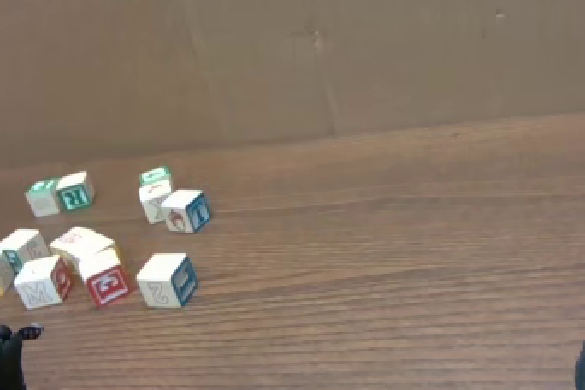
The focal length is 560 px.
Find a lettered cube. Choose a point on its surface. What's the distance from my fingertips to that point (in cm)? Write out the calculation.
Where the fingertips would meet: at (312, 357), depth: about 9.5 cm
Lettered cube: at (41, 283), depth: about 44.9 cm
Forward = object depth - fingertip depth = 44.9 - 9.5 = 35.4 cm
Right of the fingertips: about -22.1 cm
Down from the fingertips: about 7.1 cm
Straight-line distance = sqrt(forward^2 + right^2 + down^2) = sqrt(35.4^2 + (-22.1)^2 + 7.1^2) = 42.3 cm
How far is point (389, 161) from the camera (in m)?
0.56
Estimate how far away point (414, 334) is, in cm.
34.7
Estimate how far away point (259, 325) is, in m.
0.39
